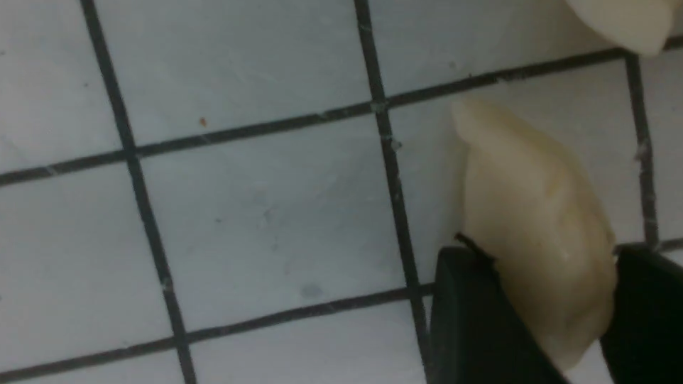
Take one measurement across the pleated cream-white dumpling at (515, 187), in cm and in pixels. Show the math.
True span ≈ 4.7 cm
Endpoints: (458, 100), (607, 327)
Apparent span = sqrt((607 - 458)^2 + (327 - 100)^2) = 272 px
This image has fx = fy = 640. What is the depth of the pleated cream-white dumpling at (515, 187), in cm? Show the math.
Depth = focal length * true span / apparent span = 640 * 4.7 / 272 = 11.1 cm
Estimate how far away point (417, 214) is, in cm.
12.5
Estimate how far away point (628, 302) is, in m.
0.11
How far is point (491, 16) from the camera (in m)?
0.12
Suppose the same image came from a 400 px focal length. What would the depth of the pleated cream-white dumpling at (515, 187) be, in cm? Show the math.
Depth = focal length * true span / apparent span = 400 * 4.7 / 272 = 6.9 cm
